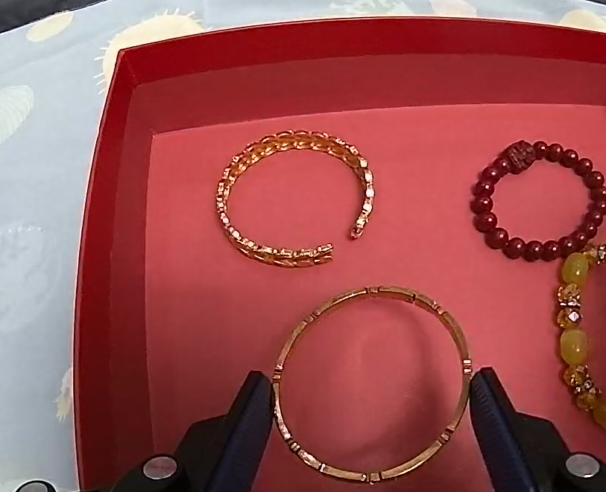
Q1. Next: depth of the spot at pixel (460,131) minus depth of the spot at pixel (292,472). Give it in mm.
A1. about 60 millimeters

Q2. How far is the spot at pixel (39,346) from where the picture was taken? Give it in mm.
A2. about 149 millimeters

Q3. Camera-wise, the spot at pixel (531,246) or the spot at pixel (68,124), which is closer?
A3. the spot at pixel (531,246)

Q4. Compute the depth of the spot at pixel (45,123) in camera coordinates. Give it in mm.
A4. about 201 millimeters

Q5. How far from the camera would you say the spot at pixel (320,382) is? Give it in mm.
A5. about 142 millimeters

